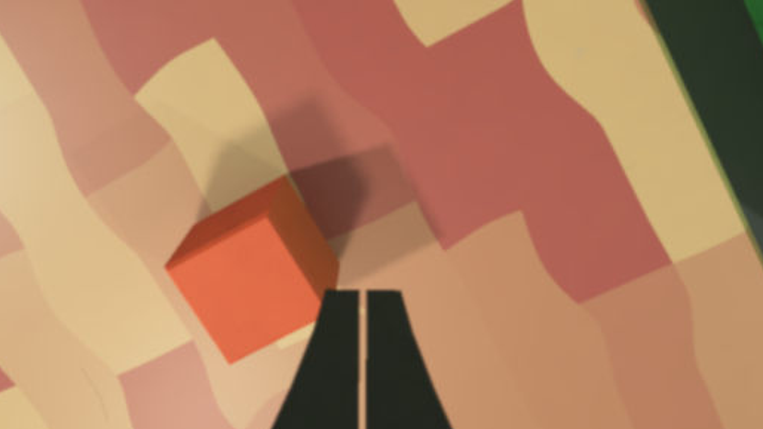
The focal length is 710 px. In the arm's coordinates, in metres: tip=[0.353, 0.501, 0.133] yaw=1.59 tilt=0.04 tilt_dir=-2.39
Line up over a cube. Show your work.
Cube: at (254, 269)
Where the gripper would land: (372, 160)
Error right in the image ≈ -0.028 m
Error up in the image ≈ -0.019 m
Image right, in the arm's axes = (cos(yaw), sin(yaw)) = (cos(1.59), sin(1.59)) = (-0.019, 1.000)
Image up, in the arm's axes = (-sin(yaw), cos(yaw)) = (-1.000, -0.019)
Move = error right · image right + error up · image up = -0.028 · (-0.019, 1.000) + (-0.019) · (-1.000, -0.019) = (0.020, -0.028) m
Target = tip + move = (0.353, 0.501) + (0.020, -0.028) = (0.373, 0.473) m
Length of the move = √(0.020² + (-0.028)²) = 0.034 m
Lined up before moving (within 0.02 m)? 0.034 ≥ 0.02, so no
